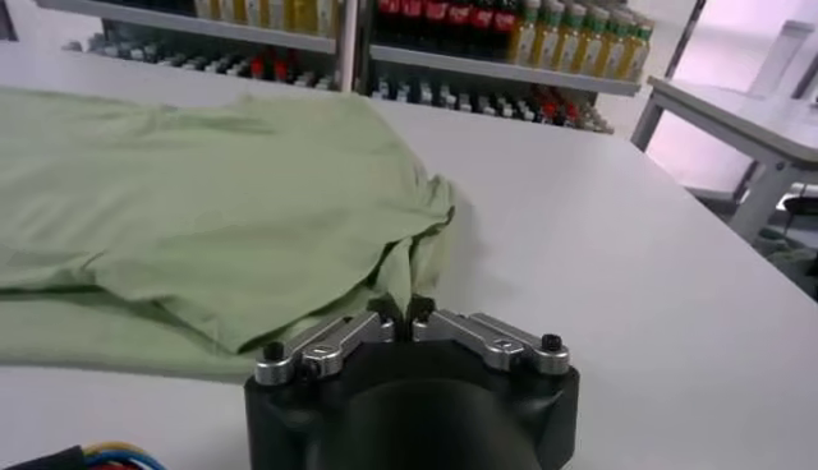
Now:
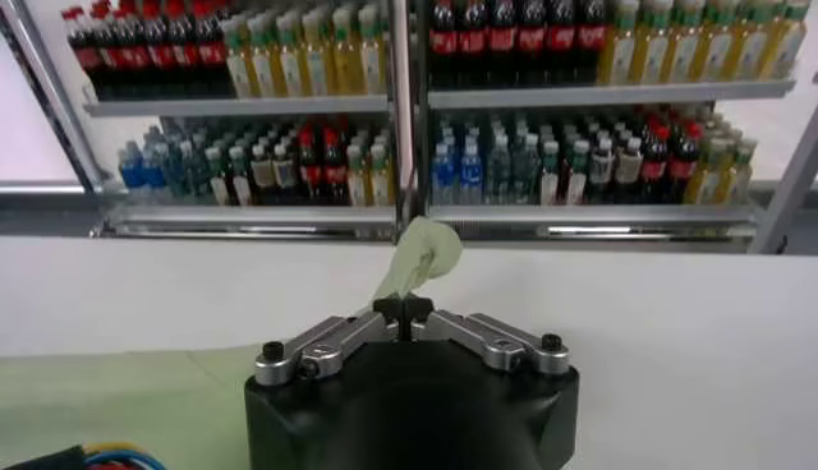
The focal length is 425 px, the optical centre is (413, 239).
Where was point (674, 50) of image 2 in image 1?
[562, 45]
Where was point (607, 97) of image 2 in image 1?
[512, 73]
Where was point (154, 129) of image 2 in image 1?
[99, 36]
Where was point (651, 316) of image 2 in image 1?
[487, 135]
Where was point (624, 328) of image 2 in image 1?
[471, 136]
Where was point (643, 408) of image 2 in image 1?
[469, 156]
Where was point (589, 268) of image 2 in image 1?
[460, 117]
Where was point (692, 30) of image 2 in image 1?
[575, 32]
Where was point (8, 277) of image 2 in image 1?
[50, 62]
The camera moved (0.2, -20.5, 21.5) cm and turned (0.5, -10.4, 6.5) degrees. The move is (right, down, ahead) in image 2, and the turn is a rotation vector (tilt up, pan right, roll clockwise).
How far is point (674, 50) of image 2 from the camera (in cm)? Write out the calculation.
Same point in image 1: (562, 45)
Lens distortion: small
Without the rotation = (562, 45) rotated by (-0.5, 10.4, -6.5) degrees = (629, 13)
Disparity in x = 629 - 674 = -45 px
Pixels from centre = 629 - 413 = 216 px
Depth = (focal length * move right - pixels from centre * move ahead) / disparity = (425 * 0.2 - 216 * 21.5) / (-45) = (85 - 4644) / (-45) = -4559 / (-45) = 101.3 cm
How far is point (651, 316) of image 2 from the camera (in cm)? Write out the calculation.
Same point in image 1: (487, 135)
Lens distortion: small
Without the rotation = (487, 135) rotated by (-0.5, 10.4, -6.5) degrees = (557, 122)
Disparity in y = 122 - 316 = -194 px
Pixels from centre = 122 - 239 = -117 px
Depth = (focal length * move down - pixels from centre * move ahead) / disparity = (425 * (-20.5) - (-117) * 21.5) / (-194) = (-8712.5 - (-2515.5)) / (-194) = -6197 / (-194) = 31.9 cm
